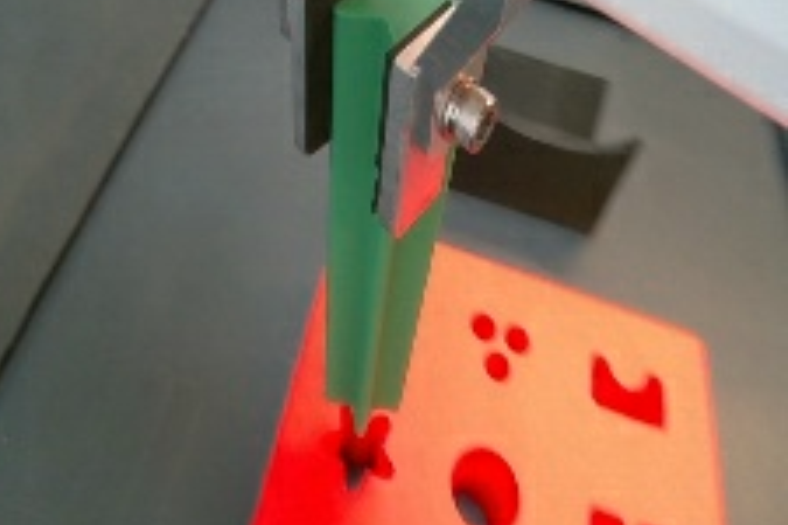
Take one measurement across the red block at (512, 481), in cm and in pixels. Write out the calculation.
Actual size ~ 23.9 cm
Edges: (267, 481), (719, 481)
Size in the image = 719 - 267 = 452 px
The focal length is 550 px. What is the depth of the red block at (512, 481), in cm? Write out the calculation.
Depth = focal length * actual size / size in the image = 550 * 23.9 / 452 = 29.1 cm
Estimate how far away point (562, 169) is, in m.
0.397
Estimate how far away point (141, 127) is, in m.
0.446
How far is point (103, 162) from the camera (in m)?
0.414
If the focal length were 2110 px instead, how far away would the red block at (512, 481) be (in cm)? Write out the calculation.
Depth = focal length * actual size / size in the image = 2110 * 23.9 / 452 = 111.6 cm
